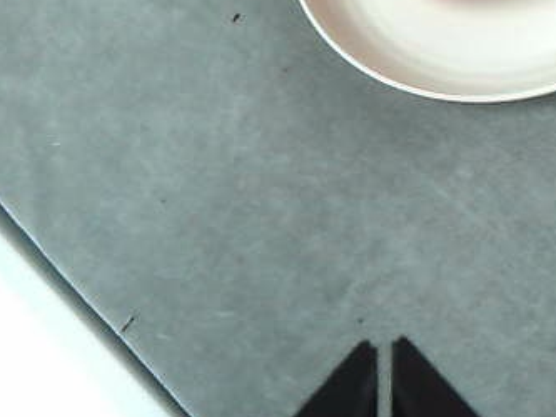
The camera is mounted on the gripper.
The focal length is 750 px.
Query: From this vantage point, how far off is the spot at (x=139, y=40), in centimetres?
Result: 40.7
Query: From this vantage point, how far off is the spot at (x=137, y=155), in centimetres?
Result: 38.8
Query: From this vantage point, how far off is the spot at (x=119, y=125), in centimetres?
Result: 39.8
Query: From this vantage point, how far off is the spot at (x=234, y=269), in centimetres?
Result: 35.0
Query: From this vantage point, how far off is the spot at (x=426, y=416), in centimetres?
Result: 9.3
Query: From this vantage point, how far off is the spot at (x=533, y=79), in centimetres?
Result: 29.9
